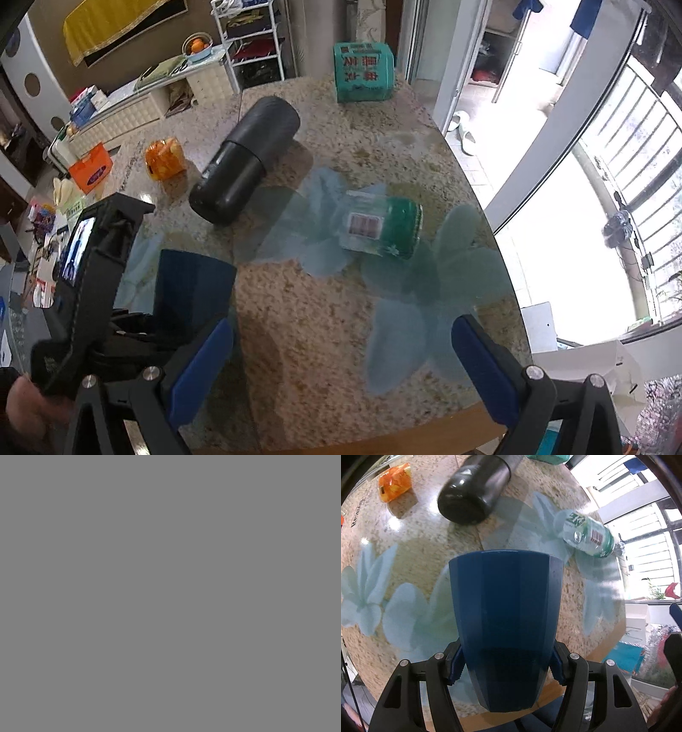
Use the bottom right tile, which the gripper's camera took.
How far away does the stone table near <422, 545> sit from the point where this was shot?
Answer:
About 13 centimeters from the camera.
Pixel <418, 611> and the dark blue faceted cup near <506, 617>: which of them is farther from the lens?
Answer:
Pixel <418, 611>, it's more distant.
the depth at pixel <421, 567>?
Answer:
That's 13 centimeters.
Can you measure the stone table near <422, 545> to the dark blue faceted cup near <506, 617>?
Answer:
It's about 15 centimeters.
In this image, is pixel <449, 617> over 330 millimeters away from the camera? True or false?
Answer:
False.
